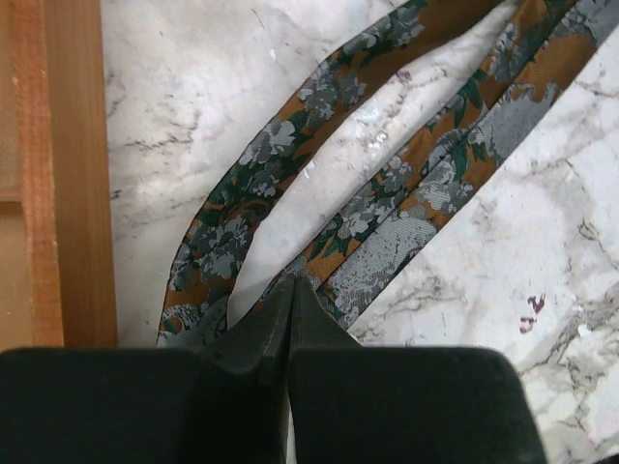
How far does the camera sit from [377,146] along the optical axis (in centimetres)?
16.0

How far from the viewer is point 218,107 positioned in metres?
0.144

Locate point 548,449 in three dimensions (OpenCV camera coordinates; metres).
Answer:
(0.121, 0.108, 0.191)

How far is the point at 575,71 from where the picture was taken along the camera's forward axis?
0.175m

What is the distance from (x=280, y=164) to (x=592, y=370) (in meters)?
0.192

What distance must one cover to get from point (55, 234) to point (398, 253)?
12.0 centimetres

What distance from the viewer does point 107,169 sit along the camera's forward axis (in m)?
0.135

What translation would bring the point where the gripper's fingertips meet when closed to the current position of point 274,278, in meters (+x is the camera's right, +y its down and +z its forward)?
(-0.009, -0.002, 0.003)

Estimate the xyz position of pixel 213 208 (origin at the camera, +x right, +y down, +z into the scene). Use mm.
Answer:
(-36, -10, 138)

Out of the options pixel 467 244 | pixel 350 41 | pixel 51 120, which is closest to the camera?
pixel 51 120

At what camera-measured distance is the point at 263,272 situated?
151mm

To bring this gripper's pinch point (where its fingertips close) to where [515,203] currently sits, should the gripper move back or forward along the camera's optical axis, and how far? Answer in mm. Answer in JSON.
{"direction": "forward", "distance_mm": 29}

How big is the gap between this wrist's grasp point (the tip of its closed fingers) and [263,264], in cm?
1.5

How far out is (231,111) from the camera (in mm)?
145

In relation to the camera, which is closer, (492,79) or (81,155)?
(81,155)

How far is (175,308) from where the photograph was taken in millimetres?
137

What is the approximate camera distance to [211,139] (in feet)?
0.472

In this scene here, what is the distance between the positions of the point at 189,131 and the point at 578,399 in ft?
0.748

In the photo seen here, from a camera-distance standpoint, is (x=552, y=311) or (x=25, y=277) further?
(x=552, y=311)

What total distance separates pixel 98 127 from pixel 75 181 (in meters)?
0.031

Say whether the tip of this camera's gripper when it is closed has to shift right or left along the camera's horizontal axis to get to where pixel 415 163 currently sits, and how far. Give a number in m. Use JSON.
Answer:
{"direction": "right", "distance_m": 0.050}

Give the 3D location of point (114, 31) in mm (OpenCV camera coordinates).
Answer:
(-71, -73, 134)

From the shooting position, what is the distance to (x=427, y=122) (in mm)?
163

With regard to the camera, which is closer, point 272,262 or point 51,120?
point 51,120

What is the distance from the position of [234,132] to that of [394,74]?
7.2cm

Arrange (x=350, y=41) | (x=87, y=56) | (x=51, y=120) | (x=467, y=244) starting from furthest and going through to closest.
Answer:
(x=467, y=244) > (x=350, y=41) > (x=87, y=56) > (x=51, y=120)
